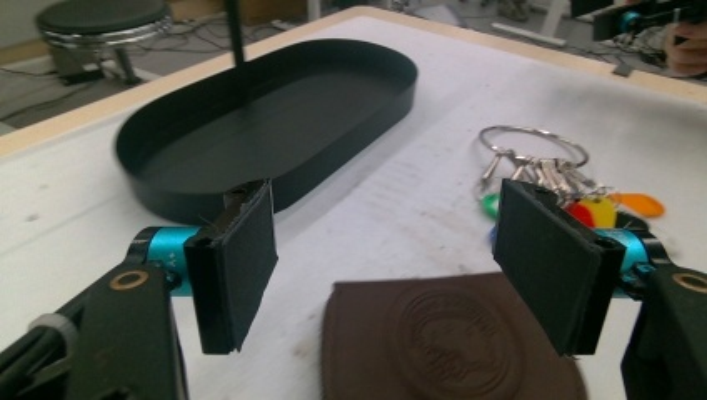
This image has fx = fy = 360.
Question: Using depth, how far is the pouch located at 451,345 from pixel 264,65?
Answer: 0.331 m

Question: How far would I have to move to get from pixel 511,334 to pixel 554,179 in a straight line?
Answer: 0.148 m

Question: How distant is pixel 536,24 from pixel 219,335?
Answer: 3.068 m

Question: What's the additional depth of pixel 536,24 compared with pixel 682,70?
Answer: 2.198 m

